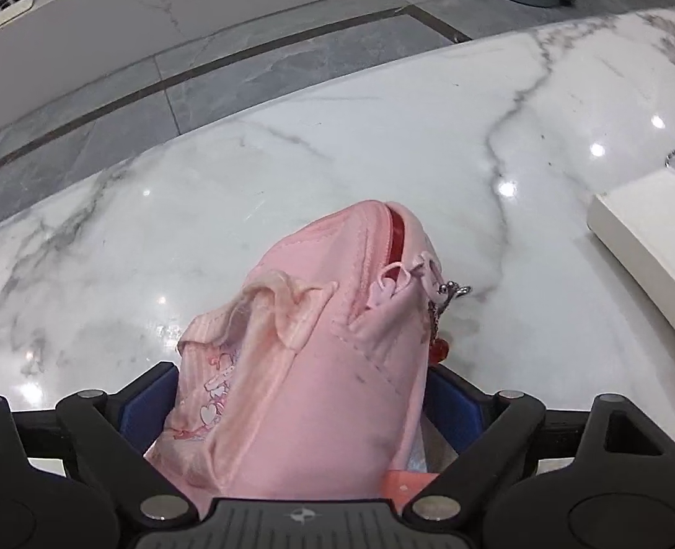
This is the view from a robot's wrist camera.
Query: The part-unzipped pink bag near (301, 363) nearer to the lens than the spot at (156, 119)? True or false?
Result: True.
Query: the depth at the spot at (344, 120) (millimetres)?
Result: Roughly 237 millimetres from the viewpoint.
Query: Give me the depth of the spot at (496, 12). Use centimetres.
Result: I'd estimate 112.5 centimetres.
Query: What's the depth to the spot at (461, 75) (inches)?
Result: 10.0 inches from the camera.
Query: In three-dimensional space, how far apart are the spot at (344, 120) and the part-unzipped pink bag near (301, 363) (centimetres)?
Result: It comes to 17.0 centimetres.
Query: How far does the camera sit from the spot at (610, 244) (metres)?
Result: About 0.165 metres from the camera.
